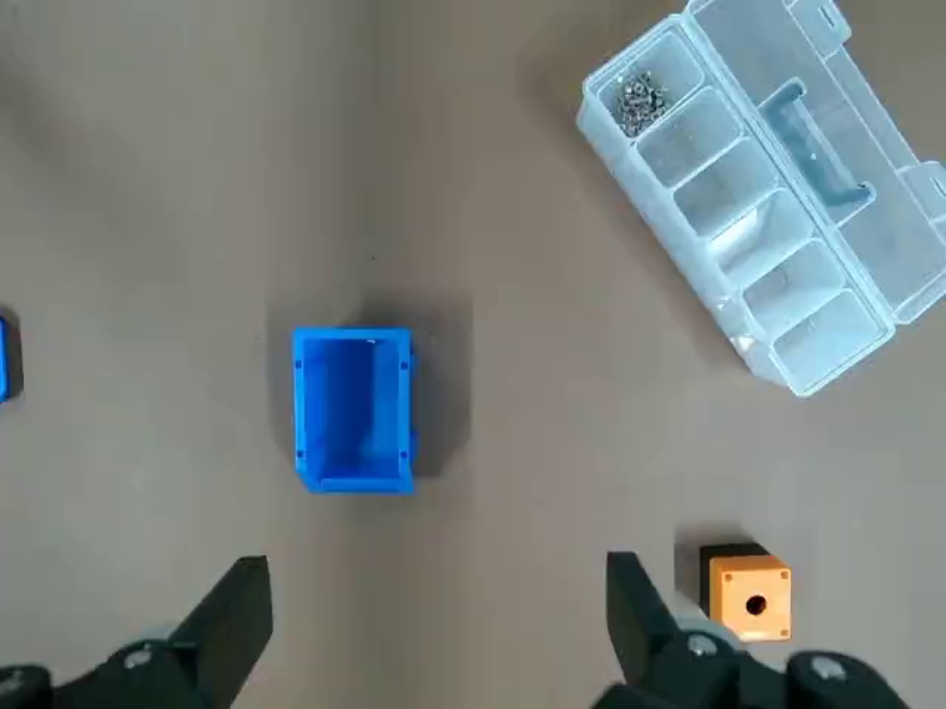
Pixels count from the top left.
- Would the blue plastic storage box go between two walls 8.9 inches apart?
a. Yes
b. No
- a
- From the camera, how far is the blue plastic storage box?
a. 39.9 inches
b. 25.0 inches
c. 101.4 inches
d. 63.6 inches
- b
